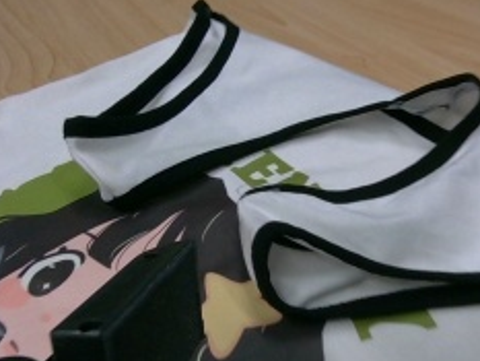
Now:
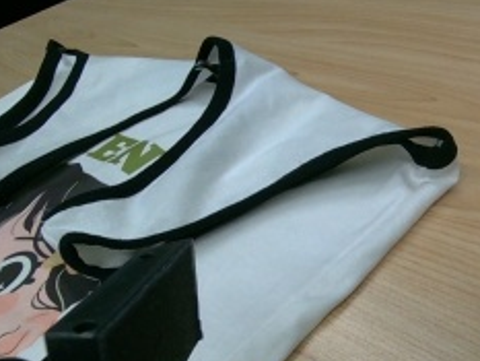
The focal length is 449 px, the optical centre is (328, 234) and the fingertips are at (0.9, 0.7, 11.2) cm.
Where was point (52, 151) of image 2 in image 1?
[198, 155]
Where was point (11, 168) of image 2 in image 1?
[151, 169]
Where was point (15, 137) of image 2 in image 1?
[155, 122]
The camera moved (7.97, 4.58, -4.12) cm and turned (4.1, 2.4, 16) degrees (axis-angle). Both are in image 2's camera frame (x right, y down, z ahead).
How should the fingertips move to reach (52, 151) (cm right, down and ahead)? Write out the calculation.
Match in image 1: (198, 155)
Lens distortion: small
With the camera's turn undone = (198, 155) rotated by (-4.1, -2.4, -16) degrees = (166, 228)
Shift in x = 166 - 52 = 114 px
Pixels from centre = 166 - 328 = -162 px
Depth = (focal length * move right - pixels from centre * move ahead) / shift = (449 * 7.97 - (-162) * (-4.12)) / 114 = (3578.53 - 667.44) / 114 = 2911.09 / 114 = 25.5 cm
Right of the camera ≈ -15.8 cm
Down from the camera ≈ -4.8 cm
Offset = (right, down, depth) - fingertips = (-15.8, -4.8, 25.5) - (0.9, 0.7, 11.2) = (-16.7, -5.5, 14.3) cm
Between the fingers? no
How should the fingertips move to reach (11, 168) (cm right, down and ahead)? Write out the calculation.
Match in image 1: (151, 169)
Lens distortion: small
With the camera's turn undone = (151, 169) rotated by (-4.1, -2.4, -16) degrees = (123, 255)
Shift in x = 123 - 11 = 112 px
Pixels from centre = 123 - 328 = -205 px
Depth = (focal length * move right - pixels from centre * move ahead) / shift = (449 * 7.97 - (-205) * (-4.12)) / 112 = (3578.53 - 844.6) / 112 = 2733.93 / 112 = 24.4 cm
Right of the camera ≈ -17.4 cm
Down from the camera ≈ -3.7 cm
Offset = (right, down, depth) - fingertips = (-17.4, -3.7, 24.4) - (0.9, 0.7, 11.2) = (-18.3, -4.4, 13.2) cm
Between the fingers? no
